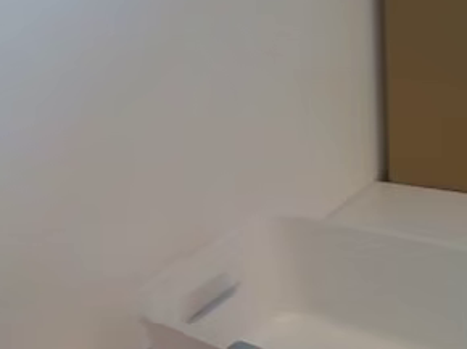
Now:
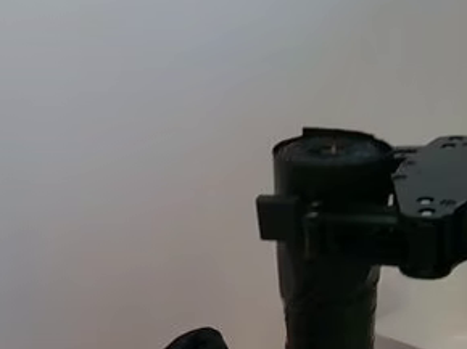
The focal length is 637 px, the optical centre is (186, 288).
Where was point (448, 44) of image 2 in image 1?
[264, 23]
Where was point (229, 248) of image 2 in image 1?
[51, 247]
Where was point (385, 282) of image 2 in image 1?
[212, 274]
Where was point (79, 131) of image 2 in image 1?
out of view
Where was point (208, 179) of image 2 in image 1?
[24, 174]
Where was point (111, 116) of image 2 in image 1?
out of view
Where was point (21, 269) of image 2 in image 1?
out of view
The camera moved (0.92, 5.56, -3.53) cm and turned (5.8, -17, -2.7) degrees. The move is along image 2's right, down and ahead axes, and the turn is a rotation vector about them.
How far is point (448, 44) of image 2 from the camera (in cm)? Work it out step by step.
Same point in image 1: (264, 23)
Lens distortion: small
Corrected for the turn = (264, 23) rotated by (-5.8, 17, 2.7) degrees = (474, 86)
Parallax in y = 86 − 44 = 42 px
Pixels from centre = 86 − 288 = -202 px
Depth = (focal length × move down − pixels from centre × move ahead) ÷ parallax = (637 × 5.56 − (-202) × (-3.53)) ÷ 42 = (3541.72 − 713.06) ÷ 42 = 2828.66 ÷ 42 = 67.3 cm
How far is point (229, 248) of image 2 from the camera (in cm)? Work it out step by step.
Same point in image 1: (51, 247)
Lens distortion: small
Corrected for the turn = (51, 247) rotated by (-5.8, 17, 2.7) degrees = (243, 310)
Parallax in y = 310 − 248 = 62 px
Pixels from centre = 310 − 288 = 22 px
Depth = (focal length × move down − pixels from centre × move ahead) ÷ parallax = (637 × 5.56 − 22 × (-3.53)) ÷ 62 = (3541.72 − (-77.66)) ÷ 62 = 3619.38 ÷ 62 = 58.4 cm
